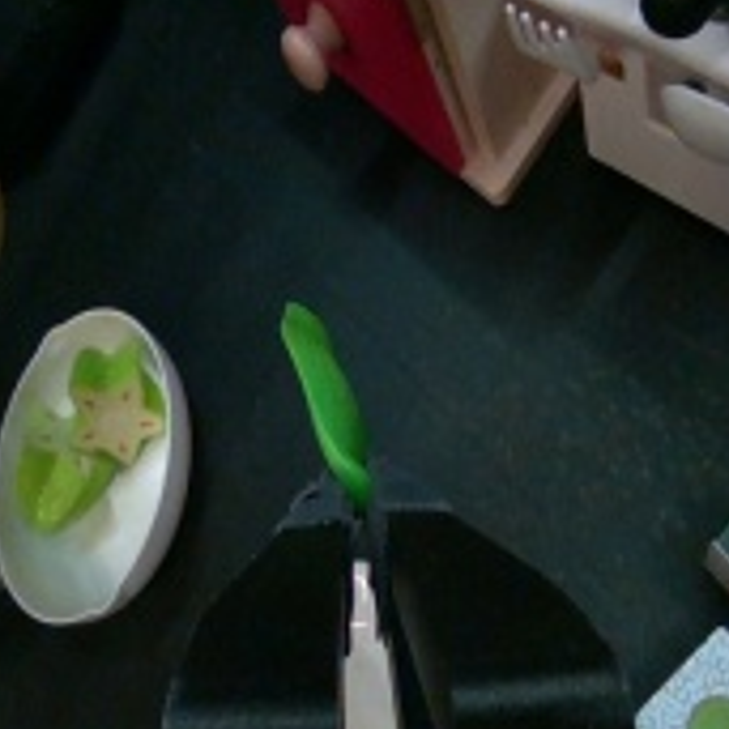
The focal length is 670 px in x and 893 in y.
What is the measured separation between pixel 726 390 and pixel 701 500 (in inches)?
1.22

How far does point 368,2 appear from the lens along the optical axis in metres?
0.23

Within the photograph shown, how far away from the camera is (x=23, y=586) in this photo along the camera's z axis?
300 mm

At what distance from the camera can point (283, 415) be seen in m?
0.31

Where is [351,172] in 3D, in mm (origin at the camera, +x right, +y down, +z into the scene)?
(-7, -69, 329)

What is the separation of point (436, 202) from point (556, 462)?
0.10 metres

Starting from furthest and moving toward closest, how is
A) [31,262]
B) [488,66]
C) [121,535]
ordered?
[31,262]
[121,535]
[488,66]

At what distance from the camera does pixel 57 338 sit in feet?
1.09

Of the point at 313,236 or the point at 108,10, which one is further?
the point at 108,10

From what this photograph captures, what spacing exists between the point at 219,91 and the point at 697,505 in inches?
11.47

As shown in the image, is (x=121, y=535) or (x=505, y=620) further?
(x=121, y=535)

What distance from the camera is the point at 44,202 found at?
1.390 feet

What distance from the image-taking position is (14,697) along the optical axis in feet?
1.07

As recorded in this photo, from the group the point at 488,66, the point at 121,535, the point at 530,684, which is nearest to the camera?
the point at 530,684

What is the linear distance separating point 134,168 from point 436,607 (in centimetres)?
36.1

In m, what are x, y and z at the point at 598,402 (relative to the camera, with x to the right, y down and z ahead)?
(0.087, 0.011, 0.254)

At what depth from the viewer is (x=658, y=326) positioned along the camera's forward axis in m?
0.25

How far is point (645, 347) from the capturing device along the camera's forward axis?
25.3cm

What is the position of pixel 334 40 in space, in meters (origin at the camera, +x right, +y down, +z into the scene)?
(-0.012, -0.096, 0.271)

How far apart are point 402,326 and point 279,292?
6.8 centimetres

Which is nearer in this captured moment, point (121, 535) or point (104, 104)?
point (121, 535)

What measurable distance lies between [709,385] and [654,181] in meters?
0.06

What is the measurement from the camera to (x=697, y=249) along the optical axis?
255 millimetres
